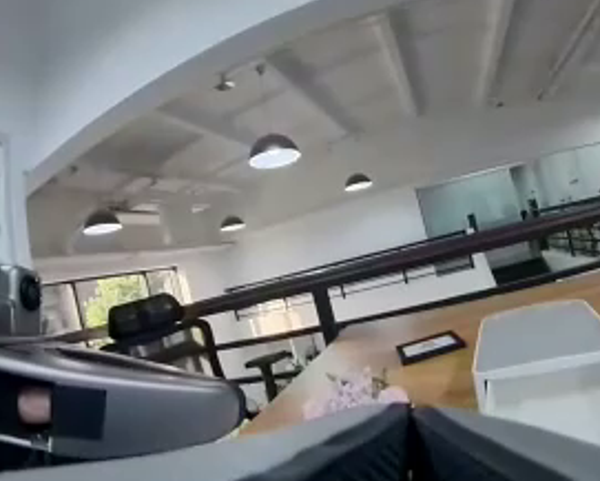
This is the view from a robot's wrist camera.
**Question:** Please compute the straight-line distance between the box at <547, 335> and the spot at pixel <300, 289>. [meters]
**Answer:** Approximately 1.13 m

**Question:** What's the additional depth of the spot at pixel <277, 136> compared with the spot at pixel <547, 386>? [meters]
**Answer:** Approximately 3.05 m

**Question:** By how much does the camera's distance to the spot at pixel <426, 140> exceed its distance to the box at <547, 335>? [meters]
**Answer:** Approximately 4.46 m

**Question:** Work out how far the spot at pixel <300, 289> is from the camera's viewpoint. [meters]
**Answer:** Approximately 1.46 m

